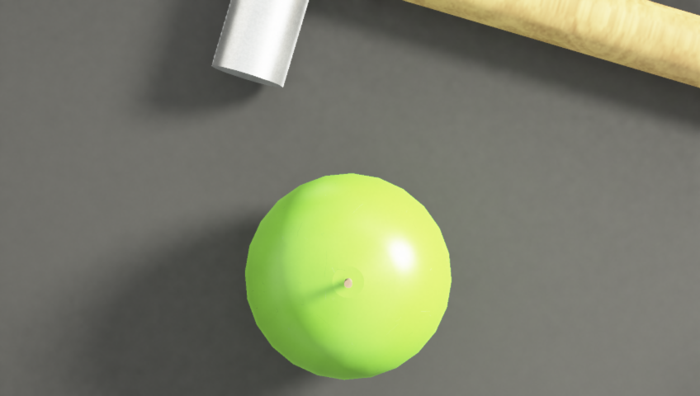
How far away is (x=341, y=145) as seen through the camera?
0.435 meters

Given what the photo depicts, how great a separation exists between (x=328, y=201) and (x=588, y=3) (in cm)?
11.9

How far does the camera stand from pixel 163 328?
0.434 metres

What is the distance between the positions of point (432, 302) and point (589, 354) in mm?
85

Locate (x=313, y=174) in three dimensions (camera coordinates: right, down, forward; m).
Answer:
(-0.014, -0.009, 0.435)

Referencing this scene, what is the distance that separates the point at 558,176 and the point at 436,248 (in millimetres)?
74

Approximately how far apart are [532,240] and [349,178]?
8.4cm

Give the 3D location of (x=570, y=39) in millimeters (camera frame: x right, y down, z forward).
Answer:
(79, -57, 415)

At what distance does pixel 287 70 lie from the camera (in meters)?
0.422

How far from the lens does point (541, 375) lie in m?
0.434

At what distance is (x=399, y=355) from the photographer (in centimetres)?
38.5

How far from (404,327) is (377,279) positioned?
0.064 feet

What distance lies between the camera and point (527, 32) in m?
0.418

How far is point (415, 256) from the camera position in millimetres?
376

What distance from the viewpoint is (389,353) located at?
1.248ft

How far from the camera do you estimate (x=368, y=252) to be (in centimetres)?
37.1

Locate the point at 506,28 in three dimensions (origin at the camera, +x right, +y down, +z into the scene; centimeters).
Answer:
(5.6, -6.1, 42.0)

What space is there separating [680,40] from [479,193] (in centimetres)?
9.0
